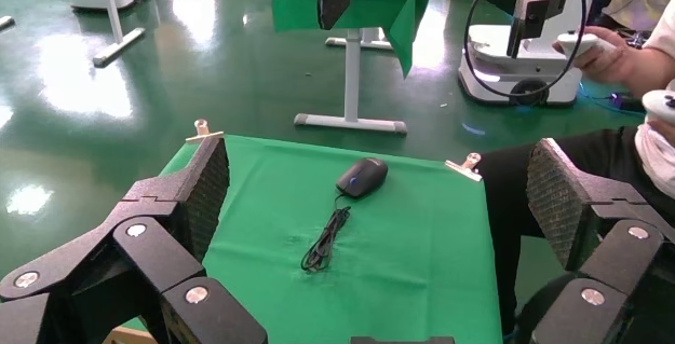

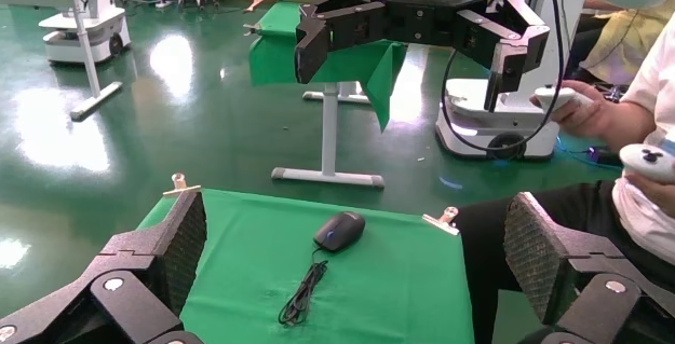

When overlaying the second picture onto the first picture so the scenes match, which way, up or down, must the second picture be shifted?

up

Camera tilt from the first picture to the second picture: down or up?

up

